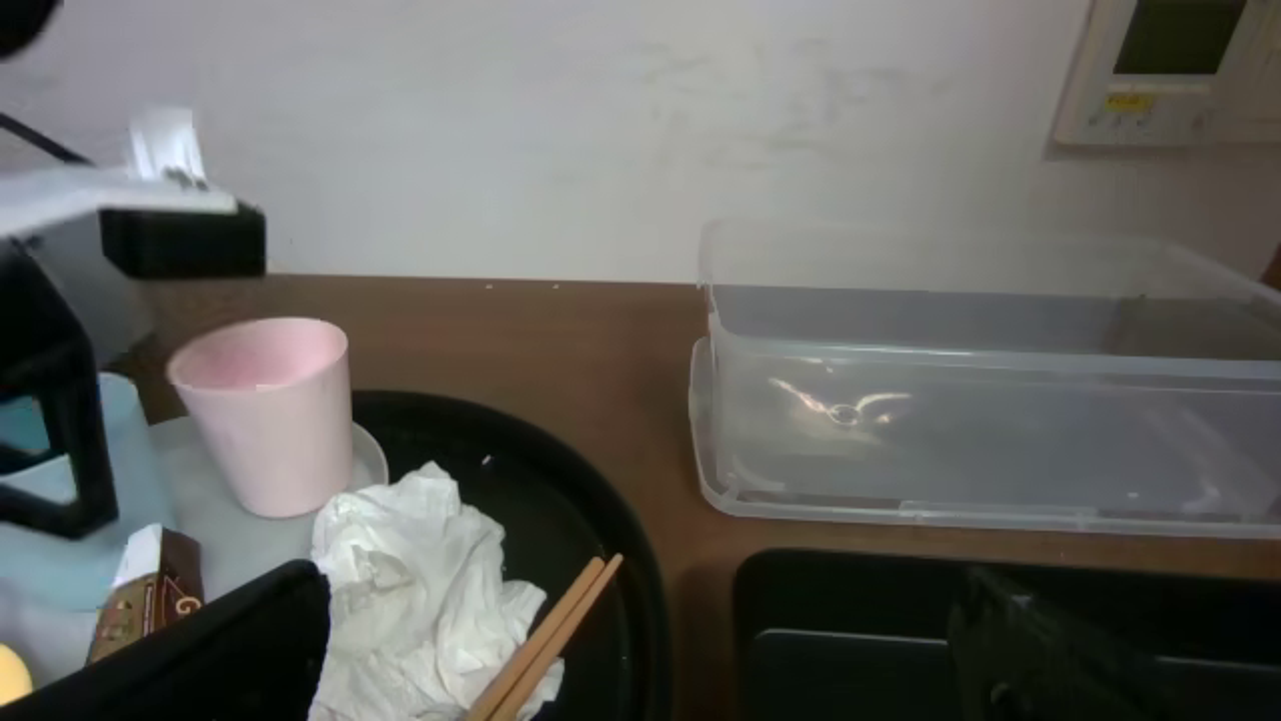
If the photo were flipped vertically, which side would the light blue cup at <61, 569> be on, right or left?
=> left
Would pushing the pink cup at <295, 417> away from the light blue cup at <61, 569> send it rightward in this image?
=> yes
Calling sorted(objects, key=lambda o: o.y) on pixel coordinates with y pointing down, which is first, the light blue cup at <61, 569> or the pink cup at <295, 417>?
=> the pink cup
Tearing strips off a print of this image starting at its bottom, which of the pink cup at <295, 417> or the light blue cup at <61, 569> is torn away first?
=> the light blue cup
